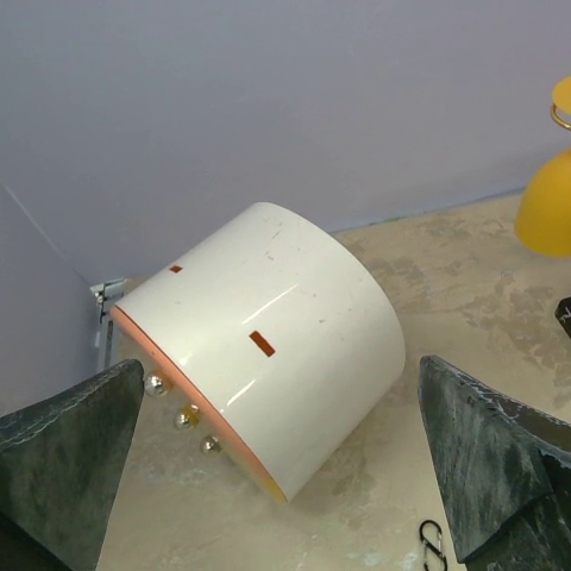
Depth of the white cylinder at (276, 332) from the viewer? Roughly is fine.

14 inches

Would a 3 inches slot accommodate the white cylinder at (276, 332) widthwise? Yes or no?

No

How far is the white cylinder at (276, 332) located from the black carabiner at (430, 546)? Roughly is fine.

11 inches

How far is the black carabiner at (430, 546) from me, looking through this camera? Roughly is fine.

18 inches

